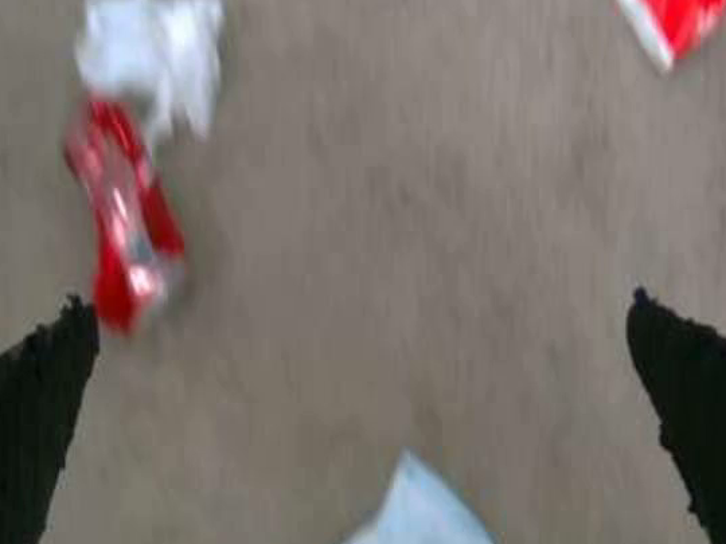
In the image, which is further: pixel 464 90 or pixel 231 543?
pixel 464 90

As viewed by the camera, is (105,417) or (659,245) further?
(659,245)

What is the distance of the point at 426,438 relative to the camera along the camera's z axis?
45.6cm

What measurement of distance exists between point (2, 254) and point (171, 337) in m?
0.128

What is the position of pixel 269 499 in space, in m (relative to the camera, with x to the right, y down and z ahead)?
(-0.062, 0.113, 0.423)

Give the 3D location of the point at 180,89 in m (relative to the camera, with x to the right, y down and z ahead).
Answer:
(-0.136, -0.101, 0.485)

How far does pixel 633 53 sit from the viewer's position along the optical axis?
1.965 ft

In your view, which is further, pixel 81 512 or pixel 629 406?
pixel 629 406

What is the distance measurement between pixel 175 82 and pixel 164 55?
0.018 m

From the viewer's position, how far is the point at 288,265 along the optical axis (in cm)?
47.8

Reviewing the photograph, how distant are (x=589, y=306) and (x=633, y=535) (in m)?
0.128

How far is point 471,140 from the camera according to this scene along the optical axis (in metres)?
0.541

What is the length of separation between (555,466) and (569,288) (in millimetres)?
106

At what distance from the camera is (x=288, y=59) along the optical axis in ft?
1.759

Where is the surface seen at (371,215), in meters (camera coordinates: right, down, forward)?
(0.006, -0.031, 0.503)

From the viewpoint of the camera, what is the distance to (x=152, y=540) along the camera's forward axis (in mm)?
402

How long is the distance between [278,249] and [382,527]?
0.167m

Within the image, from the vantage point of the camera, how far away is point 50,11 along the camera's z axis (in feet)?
1.682

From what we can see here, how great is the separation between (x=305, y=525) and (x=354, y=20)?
1.034 feet

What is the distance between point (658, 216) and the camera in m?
0.549

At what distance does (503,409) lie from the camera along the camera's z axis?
0.473m
